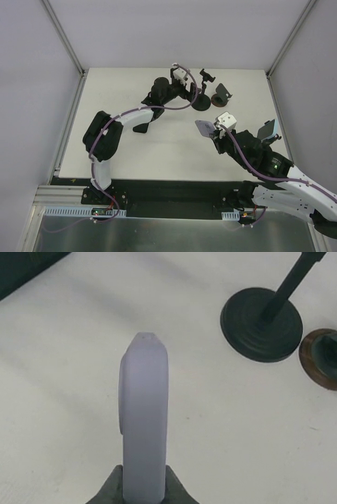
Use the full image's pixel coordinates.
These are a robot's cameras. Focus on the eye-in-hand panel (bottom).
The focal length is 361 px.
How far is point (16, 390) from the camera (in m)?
0.415
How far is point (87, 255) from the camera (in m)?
0.494
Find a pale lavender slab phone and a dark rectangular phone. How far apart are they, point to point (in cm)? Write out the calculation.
Pale lavender slab phone: at (143, 402), depth ≈ 9.9 cm
Dark rectangular phone: at (15, 257), depth ≈ 46.5 cm
Offset in the image plane ≈ 27.6 cm
Depth offset = 46.5 − 9.9 = 36.6 cm
Distance = √(offset in the image plane² + depth offset²) = √(27.6² + 36.6²) = 45.8 cm
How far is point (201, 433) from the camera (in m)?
0.427
